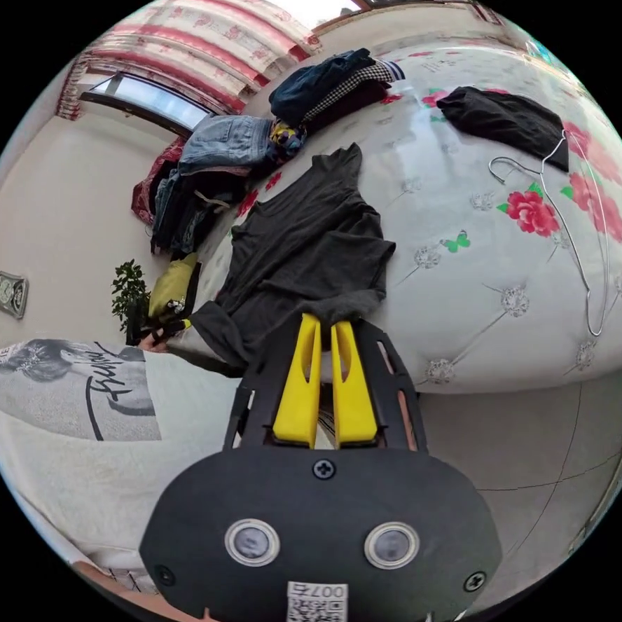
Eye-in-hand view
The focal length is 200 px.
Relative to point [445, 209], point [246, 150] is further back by 34.9 centimetres.
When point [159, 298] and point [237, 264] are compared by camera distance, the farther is point [159, 298].
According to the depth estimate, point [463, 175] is 19.6 centimetres from the camera.
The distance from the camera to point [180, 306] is 71.0 centimetres.
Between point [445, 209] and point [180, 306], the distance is 88.6 centimetres.
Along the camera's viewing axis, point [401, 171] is 26.9 centimetres out.
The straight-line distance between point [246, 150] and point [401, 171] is 59.6 centimetres.
